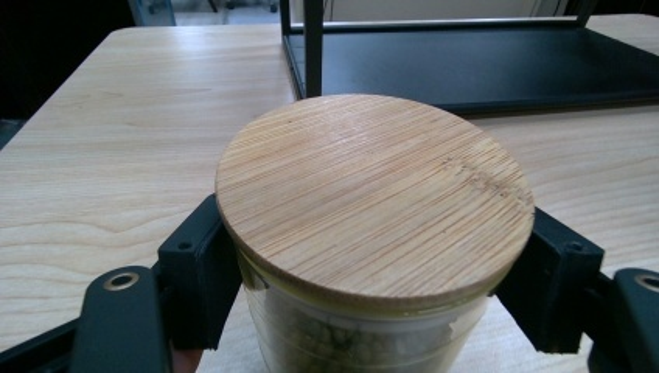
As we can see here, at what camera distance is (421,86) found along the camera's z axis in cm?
28.8

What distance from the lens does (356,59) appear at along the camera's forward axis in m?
0.325

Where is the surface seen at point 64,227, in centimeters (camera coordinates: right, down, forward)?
(-13.5, 2.1, 17.0)

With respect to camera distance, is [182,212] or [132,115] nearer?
[182,212]

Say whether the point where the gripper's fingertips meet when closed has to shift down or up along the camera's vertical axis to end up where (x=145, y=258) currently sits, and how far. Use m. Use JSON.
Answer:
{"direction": "down", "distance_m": 0.026}

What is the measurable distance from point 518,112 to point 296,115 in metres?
0.261

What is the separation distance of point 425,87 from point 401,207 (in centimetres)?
25.3

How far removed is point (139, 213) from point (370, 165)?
0.521 feet

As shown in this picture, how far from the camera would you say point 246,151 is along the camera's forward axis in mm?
68

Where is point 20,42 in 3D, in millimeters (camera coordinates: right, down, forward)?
(-854, -399, 929)

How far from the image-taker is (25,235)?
16.5cm

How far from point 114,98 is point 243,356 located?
0.818ft

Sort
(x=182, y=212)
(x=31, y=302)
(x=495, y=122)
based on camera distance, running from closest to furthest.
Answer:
(x=31, y=302), (x=182, y=212), (x=495, y=122)

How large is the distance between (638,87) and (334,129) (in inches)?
13.90

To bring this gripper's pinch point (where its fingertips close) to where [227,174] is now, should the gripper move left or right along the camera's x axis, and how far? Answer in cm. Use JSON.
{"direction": "left", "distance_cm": 2.8}

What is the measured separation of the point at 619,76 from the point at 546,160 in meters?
0.170

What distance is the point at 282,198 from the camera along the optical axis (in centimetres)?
5.8

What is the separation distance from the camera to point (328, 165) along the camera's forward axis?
65 mm

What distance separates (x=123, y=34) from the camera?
0.393 meters

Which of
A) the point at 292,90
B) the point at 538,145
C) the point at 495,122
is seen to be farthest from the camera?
the point at 292,90

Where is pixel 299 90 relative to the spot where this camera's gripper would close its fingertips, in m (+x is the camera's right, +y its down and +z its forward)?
(-0.034, -0.086, 0.162)

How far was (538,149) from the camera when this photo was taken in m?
0.237

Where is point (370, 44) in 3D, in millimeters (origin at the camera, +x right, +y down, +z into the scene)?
(44, -152, 358)

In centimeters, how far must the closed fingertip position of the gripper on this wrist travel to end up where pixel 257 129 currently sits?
5.1

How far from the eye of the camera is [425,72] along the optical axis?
310mm

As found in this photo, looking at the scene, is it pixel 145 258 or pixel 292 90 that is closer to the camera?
pixel 145 258

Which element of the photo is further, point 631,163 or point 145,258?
point 631,163
